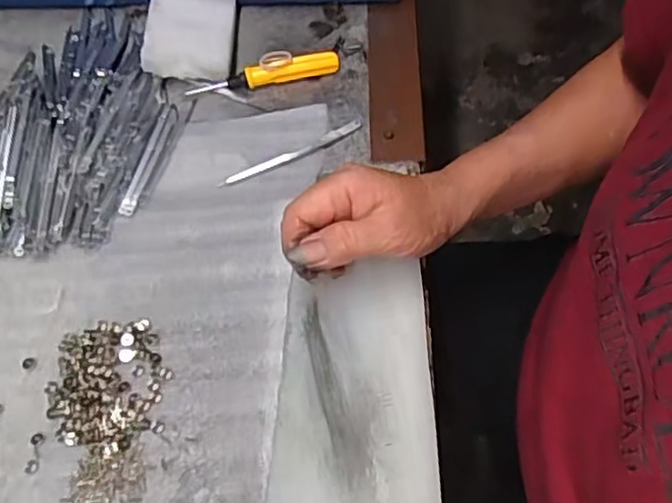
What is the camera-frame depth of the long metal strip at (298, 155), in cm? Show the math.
Opposite edges: (226, 185), (362, 125)
Actual size across the line of sight ≈ 10.6 cm
Size in pixels = √((362 − 226)² + (185 − 125)²) = 149 px
Focal length ≈ 640 px
Depth = focal length × actual size ÷ size in pixels = 640 × 10.6 ÷ 149 = 45.5 cm
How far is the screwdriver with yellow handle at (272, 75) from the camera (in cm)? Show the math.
Opposite edges: (186, 92), (340, 63)
Actual size across the line of sight ≈ 11.7 cm
Size in pixels = √((340 − 186)² + (92 − 63)²) = 157 px
Depth = focal length × actual size ÷ size in pixels = 640 × 11.7 ÷ 157 = 47.7 cm
